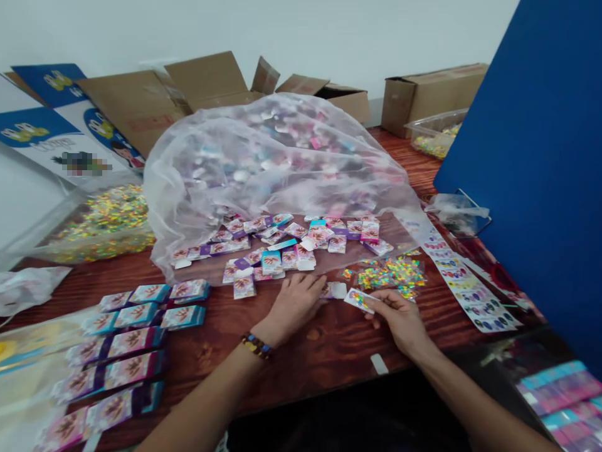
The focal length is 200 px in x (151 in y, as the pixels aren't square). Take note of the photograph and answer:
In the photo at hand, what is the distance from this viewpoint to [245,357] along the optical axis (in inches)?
10.71

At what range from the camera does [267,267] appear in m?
0.442

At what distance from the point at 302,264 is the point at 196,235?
297 millimetres

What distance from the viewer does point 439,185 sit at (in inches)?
21.24

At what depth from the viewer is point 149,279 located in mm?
542

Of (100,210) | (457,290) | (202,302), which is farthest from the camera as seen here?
(100,210)

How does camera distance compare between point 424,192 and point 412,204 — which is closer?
point 412,204

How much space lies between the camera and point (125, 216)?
2.322 feet

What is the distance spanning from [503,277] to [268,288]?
488mm

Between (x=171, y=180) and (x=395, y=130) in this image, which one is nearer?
(x=171, y=180)

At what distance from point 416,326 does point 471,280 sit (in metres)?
0.206

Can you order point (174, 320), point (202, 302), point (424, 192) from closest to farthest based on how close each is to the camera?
point (174, 320)
point (202, 302)
point (424, 192)

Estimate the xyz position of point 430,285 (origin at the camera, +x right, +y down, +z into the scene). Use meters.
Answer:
(0.264, 0.161, 0.375)

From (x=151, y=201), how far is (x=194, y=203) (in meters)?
0.103

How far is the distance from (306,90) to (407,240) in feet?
2.550

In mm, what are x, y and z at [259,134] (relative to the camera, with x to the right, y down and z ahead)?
(-129, -390, 647)

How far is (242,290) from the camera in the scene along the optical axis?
0.425 meters

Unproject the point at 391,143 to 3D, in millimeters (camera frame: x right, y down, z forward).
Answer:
(420, -501, 858)

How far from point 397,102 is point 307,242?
3.024ft

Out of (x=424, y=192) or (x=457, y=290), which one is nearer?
(x=457, y=290)

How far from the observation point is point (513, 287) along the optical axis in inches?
13.37

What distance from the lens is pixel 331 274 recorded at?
438 mm

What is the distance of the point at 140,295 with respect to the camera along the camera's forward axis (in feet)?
1.456
